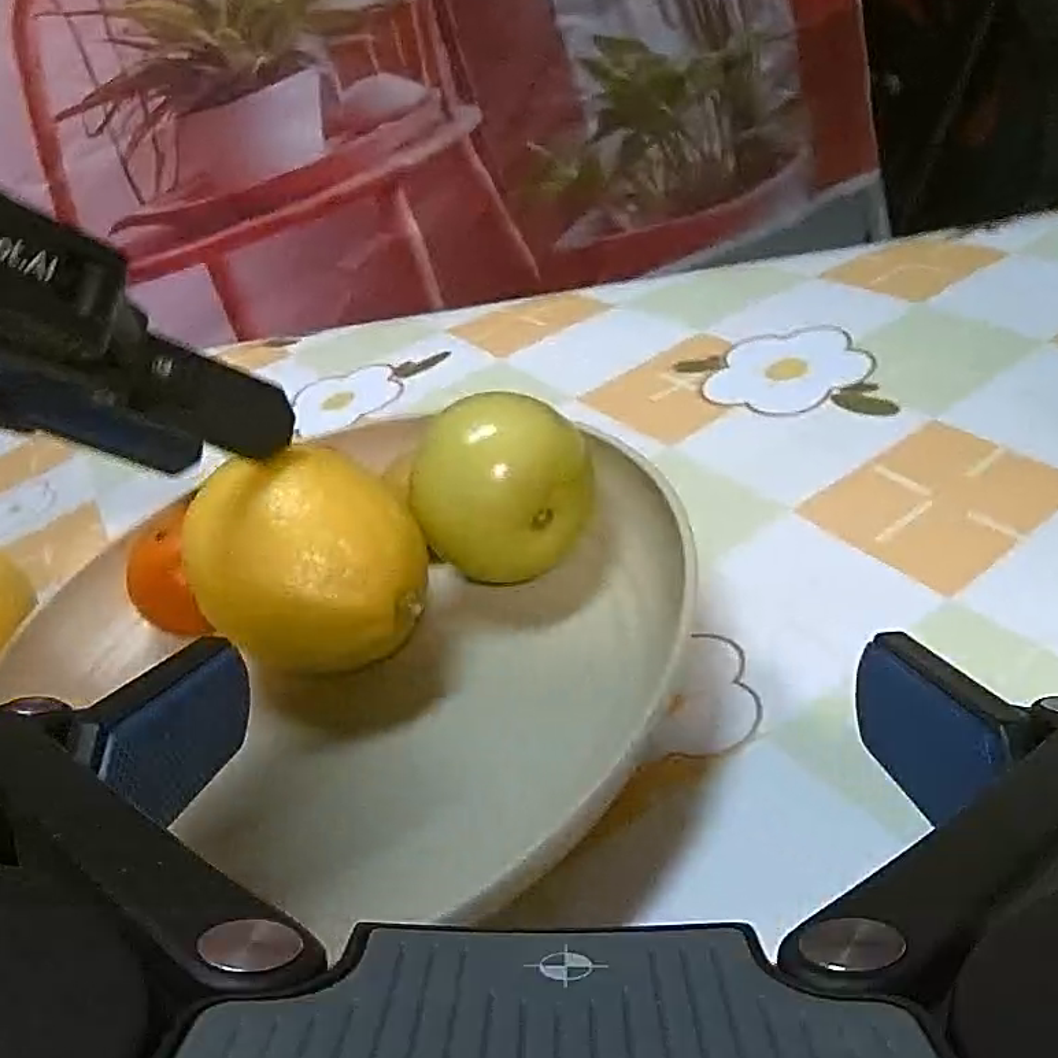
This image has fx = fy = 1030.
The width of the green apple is 4.5 cm.
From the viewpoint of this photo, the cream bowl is 22.1 cm away.
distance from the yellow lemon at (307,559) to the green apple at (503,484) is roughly 4.9 cm
